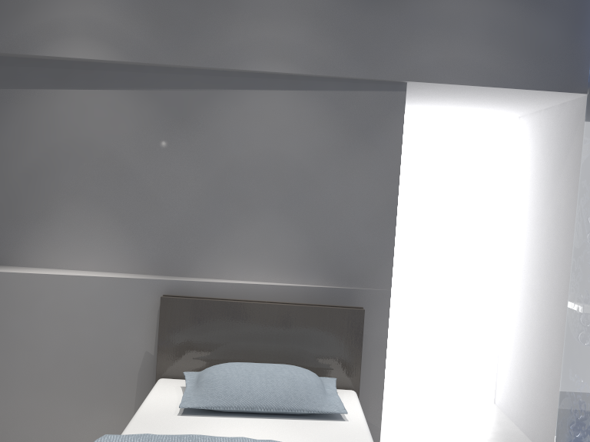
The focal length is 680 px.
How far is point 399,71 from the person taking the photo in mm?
3561

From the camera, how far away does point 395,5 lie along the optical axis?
3.55m

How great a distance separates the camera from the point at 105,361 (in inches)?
136

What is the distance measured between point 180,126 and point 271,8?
0.76 m

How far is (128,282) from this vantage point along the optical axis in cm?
346

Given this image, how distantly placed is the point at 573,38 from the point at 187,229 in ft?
7.38

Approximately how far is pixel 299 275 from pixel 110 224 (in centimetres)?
104

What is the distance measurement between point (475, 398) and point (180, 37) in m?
3.21

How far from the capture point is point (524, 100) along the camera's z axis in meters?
3.94

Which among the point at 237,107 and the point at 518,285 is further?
the point at 518,285

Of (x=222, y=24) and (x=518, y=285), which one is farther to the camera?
(x=518, y=285)

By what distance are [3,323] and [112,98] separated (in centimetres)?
128

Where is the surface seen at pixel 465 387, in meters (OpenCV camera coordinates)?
(1.29, 1.26, 5.13)

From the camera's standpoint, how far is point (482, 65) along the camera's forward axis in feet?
11.7

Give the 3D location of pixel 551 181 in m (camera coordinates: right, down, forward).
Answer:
(1.51, -0.23, 4.03)

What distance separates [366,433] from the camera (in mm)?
2766

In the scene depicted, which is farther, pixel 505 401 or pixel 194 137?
pixel 505 401

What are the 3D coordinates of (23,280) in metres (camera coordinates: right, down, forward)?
(-1.36, 0.30, 3.39)

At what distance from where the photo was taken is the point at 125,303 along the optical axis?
346cm

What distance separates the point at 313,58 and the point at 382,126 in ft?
1.66

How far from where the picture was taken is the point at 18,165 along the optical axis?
141 inches
